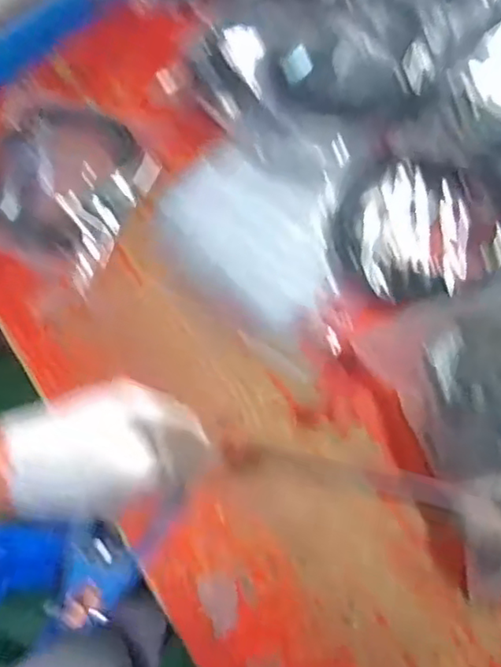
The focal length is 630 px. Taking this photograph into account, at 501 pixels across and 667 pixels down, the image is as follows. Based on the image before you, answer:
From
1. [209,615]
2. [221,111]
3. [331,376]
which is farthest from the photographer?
[221,111]

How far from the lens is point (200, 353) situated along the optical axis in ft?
2.713

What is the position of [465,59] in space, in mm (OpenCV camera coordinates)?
(281, -358, 827)

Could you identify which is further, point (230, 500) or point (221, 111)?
point (221, 111)

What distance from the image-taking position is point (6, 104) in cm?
91.7

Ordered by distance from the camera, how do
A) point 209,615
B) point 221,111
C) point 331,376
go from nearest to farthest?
point 209,615 → point 331,376 → point 221,111

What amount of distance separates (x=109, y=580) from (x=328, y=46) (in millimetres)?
743

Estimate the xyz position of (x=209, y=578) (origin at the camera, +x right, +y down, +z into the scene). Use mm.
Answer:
(-48, 282, 719)

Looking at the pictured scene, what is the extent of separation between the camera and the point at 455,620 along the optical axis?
0.704 meters

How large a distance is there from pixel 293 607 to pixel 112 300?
0.435 m

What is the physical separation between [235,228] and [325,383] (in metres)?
0.271

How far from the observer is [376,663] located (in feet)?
2.276

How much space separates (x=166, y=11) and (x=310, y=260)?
48.0 centimetres

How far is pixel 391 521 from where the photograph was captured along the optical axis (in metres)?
0.735

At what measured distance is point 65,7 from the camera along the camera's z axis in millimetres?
959

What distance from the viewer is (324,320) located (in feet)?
2.774

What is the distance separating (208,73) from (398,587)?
28.53 inches

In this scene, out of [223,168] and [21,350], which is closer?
[21,350]

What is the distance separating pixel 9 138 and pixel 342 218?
1.606 feet

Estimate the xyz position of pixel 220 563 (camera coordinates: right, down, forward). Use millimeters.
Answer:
(-35, 266, 723)

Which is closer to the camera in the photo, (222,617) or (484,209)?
(222,617)

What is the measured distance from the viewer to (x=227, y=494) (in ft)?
2.436

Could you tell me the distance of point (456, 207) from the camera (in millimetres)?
839
